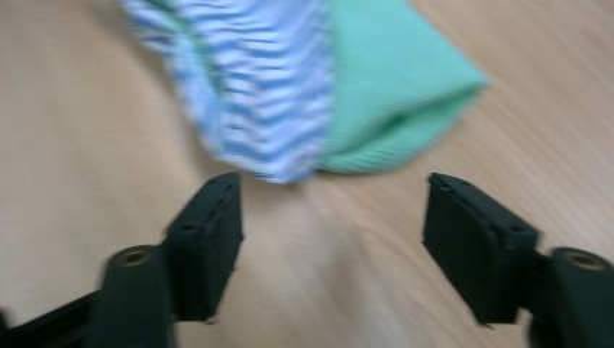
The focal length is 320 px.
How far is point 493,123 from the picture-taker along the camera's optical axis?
0.577 feet

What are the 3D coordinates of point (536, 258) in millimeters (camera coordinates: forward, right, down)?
(66, 49, 18)

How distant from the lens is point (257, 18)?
6.05 inches

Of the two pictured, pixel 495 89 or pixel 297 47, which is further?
pixel 495 89

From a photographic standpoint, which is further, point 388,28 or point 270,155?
point 388,28

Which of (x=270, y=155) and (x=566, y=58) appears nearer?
(x=270, y=155)

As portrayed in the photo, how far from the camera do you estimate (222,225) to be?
0.250ft

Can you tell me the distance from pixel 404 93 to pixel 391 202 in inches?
2.05

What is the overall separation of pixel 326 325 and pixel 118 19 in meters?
0.18

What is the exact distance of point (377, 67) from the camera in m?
0.15

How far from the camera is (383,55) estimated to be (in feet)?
0.51

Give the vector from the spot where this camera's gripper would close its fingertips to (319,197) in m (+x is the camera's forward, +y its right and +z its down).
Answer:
(0.033, -0.003, 0.005)

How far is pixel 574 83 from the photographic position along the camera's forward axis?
19.7cm

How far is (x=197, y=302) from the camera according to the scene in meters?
0.07

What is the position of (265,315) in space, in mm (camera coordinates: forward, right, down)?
(125, -16, 56)

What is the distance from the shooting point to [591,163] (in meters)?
0.18

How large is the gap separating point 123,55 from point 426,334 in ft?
0.62

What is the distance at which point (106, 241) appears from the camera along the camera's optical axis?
0.12m

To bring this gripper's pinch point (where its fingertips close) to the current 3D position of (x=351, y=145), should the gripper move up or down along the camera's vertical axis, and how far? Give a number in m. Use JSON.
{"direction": "up", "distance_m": 0.020}

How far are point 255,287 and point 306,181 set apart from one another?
5.1 cm

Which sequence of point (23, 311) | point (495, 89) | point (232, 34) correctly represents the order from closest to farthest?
point (23, 311), point (232, 34), point (495, 89)

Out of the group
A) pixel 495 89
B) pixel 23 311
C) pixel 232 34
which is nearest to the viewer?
pixel 23 311

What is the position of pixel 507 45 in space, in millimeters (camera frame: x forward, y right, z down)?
(199, 128, -82)

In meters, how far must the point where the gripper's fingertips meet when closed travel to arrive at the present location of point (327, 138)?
0.04

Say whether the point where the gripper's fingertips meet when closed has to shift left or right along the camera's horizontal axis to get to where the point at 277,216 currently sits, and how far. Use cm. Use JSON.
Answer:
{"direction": "left", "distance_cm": 2.2}
